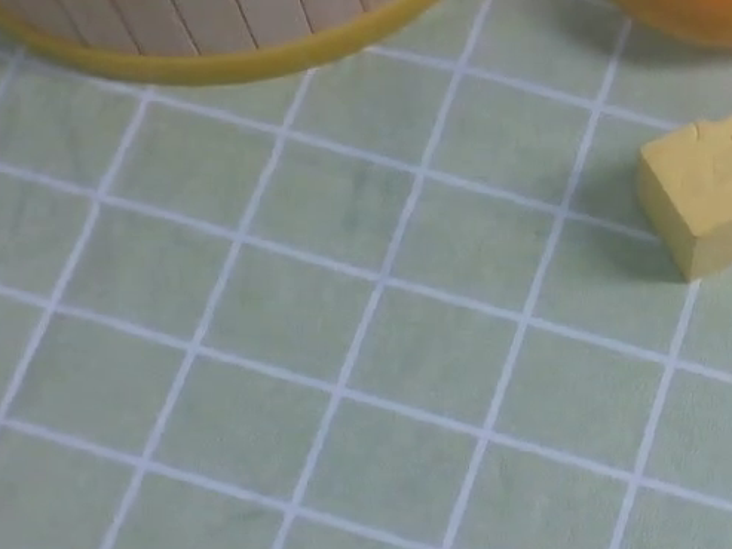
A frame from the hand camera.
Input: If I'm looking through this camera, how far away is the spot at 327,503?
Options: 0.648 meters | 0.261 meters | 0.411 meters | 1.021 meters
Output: 0.411 meters
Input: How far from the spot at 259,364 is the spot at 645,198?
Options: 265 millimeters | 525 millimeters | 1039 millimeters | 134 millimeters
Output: 134 millimeters
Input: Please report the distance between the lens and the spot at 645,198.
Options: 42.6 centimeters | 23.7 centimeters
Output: 42.6 centimeters
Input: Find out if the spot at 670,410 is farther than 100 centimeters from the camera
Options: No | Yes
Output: No
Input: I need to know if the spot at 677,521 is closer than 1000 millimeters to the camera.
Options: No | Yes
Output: Yes
